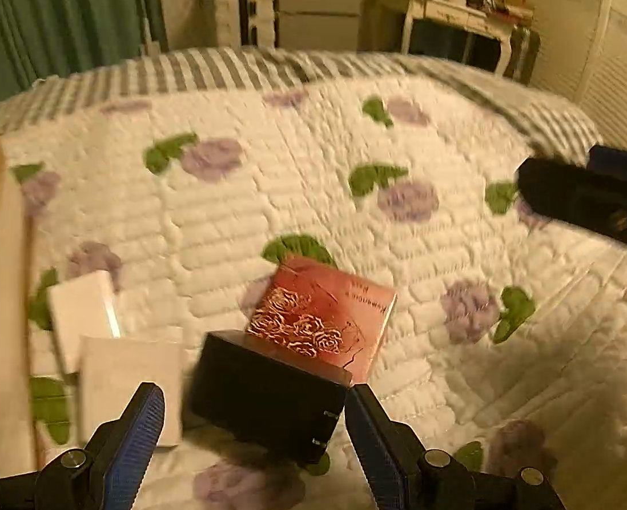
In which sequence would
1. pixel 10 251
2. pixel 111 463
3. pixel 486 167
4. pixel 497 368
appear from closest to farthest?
pixel 111 463 < pixel 10 251 < pixel 497 368 < pixel 486 167

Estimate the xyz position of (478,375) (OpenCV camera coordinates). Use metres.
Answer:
(0.097, 0.064, 0.176)

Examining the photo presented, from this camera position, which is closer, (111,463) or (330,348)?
(111,463)

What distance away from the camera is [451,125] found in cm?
31.1

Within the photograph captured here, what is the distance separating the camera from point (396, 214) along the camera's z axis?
0.771 ft

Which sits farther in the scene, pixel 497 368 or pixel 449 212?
pixel 449 212

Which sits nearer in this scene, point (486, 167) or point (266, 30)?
point (486, 167)

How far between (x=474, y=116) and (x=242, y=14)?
4.466 ft

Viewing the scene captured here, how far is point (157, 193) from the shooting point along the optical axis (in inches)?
8.34

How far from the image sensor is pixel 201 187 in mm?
221

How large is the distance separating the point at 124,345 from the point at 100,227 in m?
0.099

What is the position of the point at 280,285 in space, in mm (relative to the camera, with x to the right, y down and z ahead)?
(-18, 17, 196)

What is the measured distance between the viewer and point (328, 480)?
5.23 inches

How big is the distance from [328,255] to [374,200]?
0.057 m

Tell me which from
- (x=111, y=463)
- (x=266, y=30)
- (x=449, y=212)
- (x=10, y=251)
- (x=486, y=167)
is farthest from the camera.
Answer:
(x=266, y=30)

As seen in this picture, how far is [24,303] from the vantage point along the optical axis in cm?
15.1

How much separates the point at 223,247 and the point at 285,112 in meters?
0.151

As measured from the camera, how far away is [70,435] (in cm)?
12.9

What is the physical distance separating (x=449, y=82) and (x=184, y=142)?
0.318m

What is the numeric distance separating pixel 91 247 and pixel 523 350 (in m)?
0.268

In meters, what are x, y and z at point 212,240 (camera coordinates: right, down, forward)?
(-0.060, -0.009, 0.205)

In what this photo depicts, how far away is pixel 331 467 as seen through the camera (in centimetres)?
13.9

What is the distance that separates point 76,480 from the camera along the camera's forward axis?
52mm
